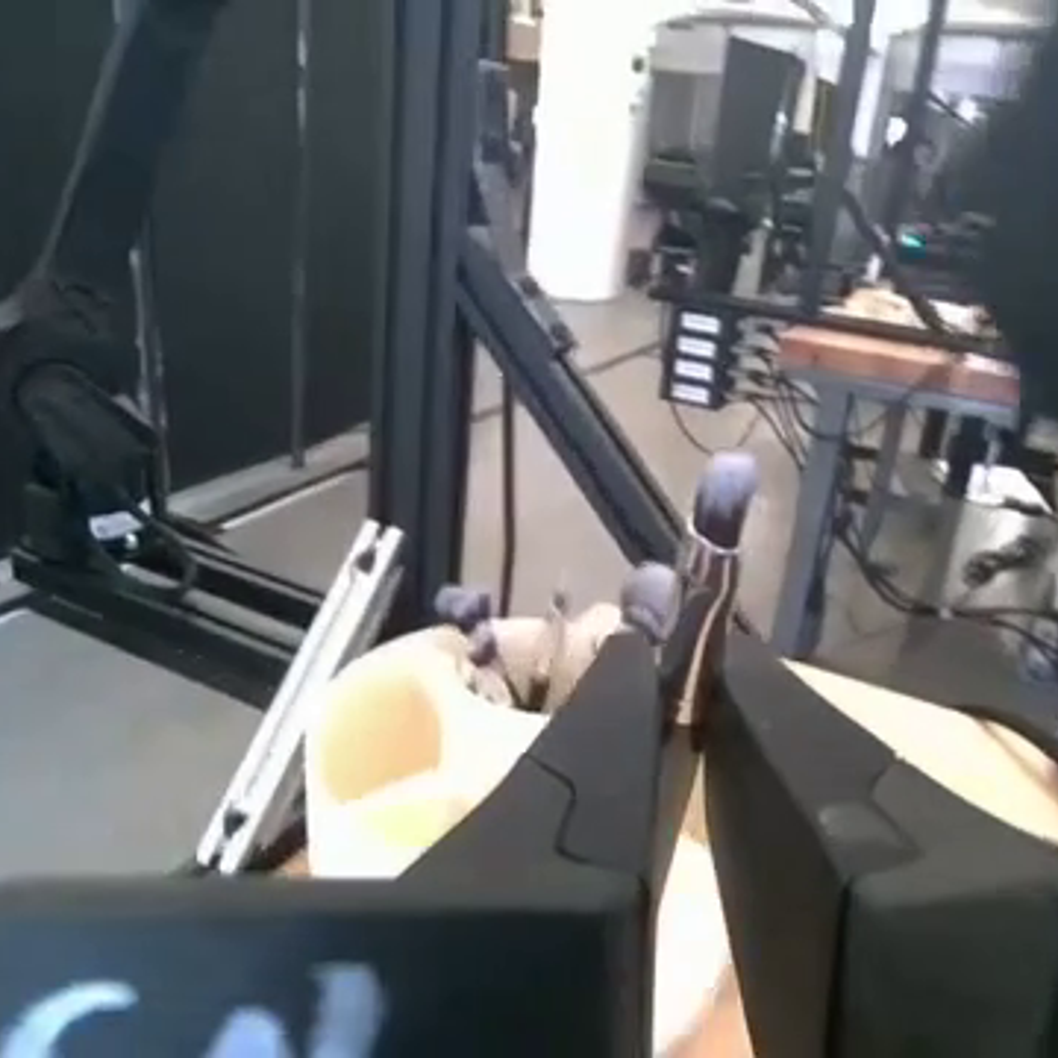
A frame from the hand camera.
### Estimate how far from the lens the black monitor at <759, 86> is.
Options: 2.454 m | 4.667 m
2.454 m

